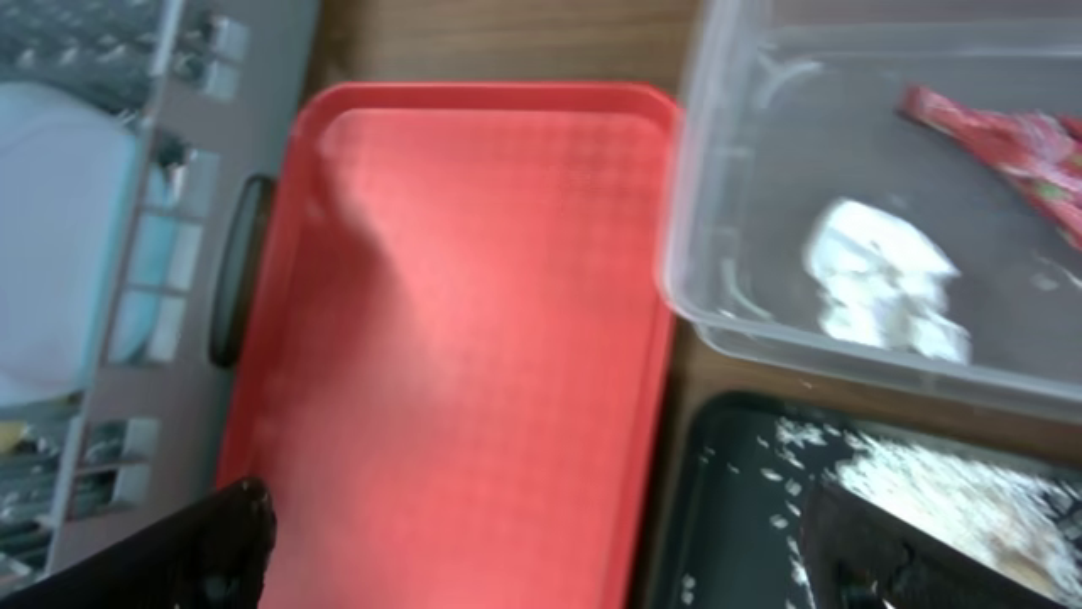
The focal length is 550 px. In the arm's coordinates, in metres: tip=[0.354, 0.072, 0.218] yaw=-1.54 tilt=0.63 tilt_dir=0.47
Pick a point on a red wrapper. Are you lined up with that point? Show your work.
Red wrapper: at (1015, 144)
Where the gripper would land if lowered vertically: (655, 419)
Offset right in the image ~ 0.171 m
Offset up in the image ~ 0.134 m
Image right, in the arm's axes = (cos(yaw), sin(yaw)) = (cos(-1.54), sin(-1.54)) = (0.031, -1.000)
Image up, in the arm's axes = (-sin(yaw), cos(yaw)) = (1.000, 0.031)
Move = offset right * image right + offset up * image up = 0.171 * (0.031, -1.000) + 0.134 * (1.000, 0.031) = (0.139, -0.167) m
New position = tip + move = (0.354, 0.072) + (0.139, -0.167) = (0.493, -0.095) m
Distance to move = sqrt(0.139**2 + (-0.167)**2) = 0.217 m
Lined up (within 0.02 m)? 0.217 >= 0.02, so no
